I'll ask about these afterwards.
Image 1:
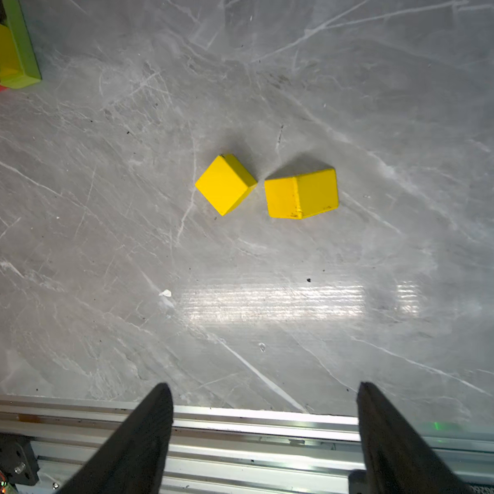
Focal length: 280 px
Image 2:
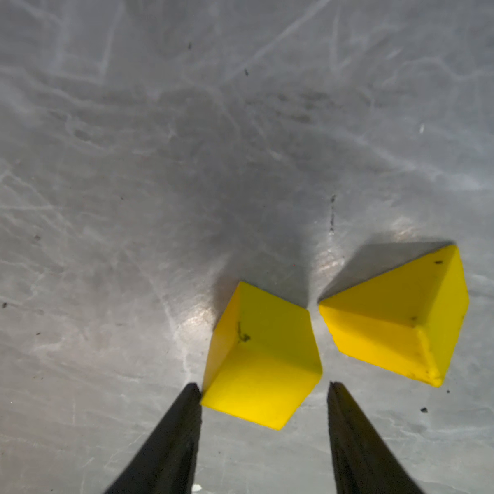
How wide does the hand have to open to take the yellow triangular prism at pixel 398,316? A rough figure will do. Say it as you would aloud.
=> forty-eight millimetres
